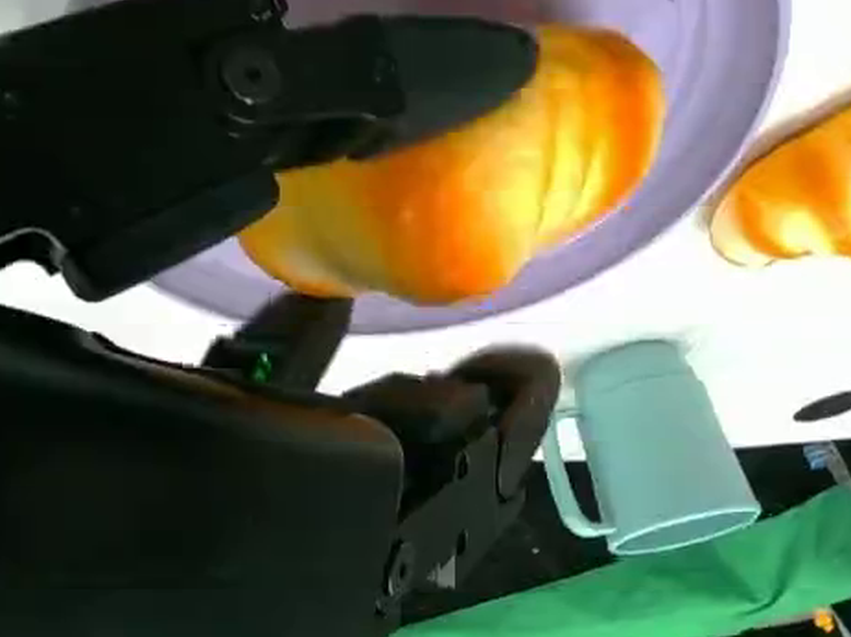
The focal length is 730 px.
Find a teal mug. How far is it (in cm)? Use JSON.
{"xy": [673, 490], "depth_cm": 34.9}
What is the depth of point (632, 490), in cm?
35.9
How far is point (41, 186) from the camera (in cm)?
6.7
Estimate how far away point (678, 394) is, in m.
0.374
